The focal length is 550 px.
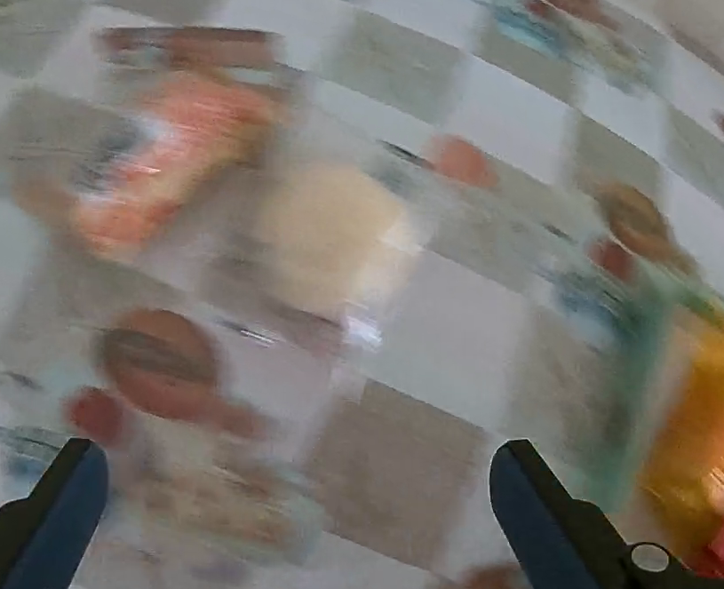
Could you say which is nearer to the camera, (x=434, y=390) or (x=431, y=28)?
(x=434, y=390)

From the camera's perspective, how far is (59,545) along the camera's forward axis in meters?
0.076

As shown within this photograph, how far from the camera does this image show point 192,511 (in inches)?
7.17

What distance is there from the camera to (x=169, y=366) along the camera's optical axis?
197 mm

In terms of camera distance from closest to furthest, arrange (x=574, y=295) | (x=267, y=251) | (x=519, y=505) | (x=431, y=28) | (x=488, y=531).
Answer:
(x=519, y=505) → (x=267, y=251) → (x=488, y=531) → (x=574, y=295) → (x=431, y=28)

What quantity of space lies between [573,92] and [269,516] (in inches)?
10.71

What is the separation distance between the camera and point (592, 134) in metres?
0.279

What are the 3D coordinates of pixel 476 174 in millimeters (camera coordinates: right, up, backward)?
(55, 57, -252)

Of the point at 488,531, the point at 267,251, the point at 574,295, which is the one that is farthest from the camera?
the point at 574,295

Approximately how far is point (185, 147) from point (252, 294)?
6.4cm

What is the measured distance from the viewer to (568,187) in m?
0.262

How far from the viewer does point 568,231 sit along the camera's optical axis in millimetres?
254

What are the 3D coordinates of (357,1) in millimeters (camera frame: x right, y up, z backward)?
(1, 165, -276)

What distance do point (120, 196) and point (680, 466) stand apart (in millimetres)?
246

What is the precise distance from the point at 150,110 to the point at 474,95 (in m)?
0.166

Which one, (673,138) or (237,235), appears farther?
(673,138)

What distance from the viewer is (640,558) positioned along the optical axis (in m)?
0.072

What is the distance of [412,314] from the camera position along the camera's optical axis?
0.733ft

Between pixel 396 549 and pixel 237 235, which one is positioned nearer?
pixel 396 549

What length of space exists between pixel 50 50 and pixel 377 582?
0.294m

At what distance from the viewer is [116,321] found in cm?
19.8

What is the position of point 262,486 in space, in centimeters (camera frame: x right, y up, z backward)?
(-3.6, -7.1, -19.1)

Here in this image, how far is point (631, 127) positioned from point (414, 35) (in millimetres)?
140
